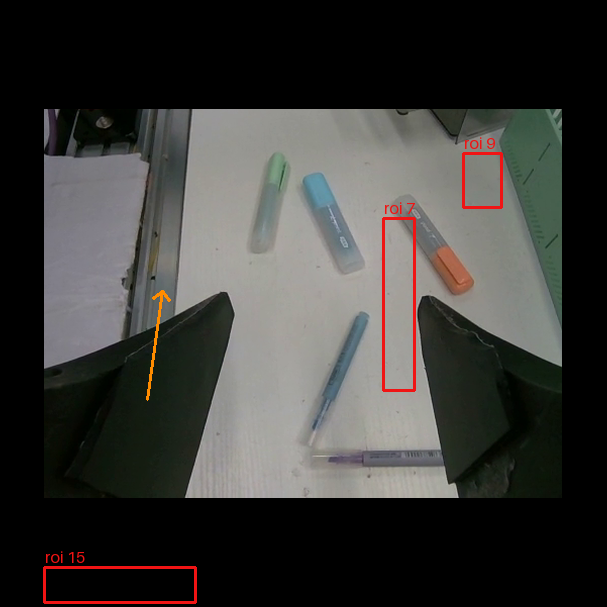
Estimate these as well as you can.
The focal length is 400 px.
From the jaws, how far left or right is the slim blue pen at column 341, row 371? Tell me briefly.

It comes to 0.6 centimeters to the right.

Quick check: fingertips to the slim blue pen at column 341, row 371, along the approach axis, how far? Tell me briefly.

The slim blue pen at column 341, row 371 is 5.5 centimeters ahead.

